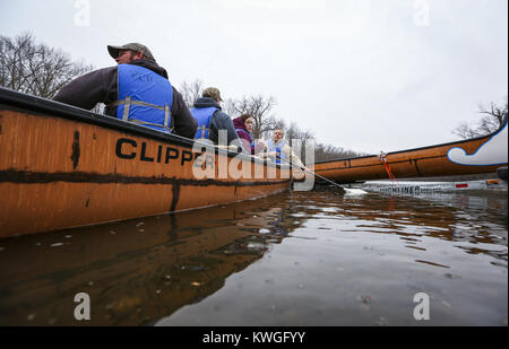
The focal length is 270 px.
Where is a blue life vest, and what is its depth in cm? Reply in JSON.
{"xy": [144, 97], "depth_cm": 143.0}
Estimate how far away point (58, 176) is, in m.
1.000
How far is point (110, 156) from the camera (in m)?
1.154
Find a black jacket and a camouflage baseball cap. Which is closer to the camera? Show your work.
Black jacket: at (110, 94), depth ~ 137.8 cm
Camouflage baseball cap: at (131, 48), depth ~ 153.5 cm
Compare the depths: 137.8 < 153.5
Closer: black jacket
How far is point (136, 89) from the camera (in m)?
1.404
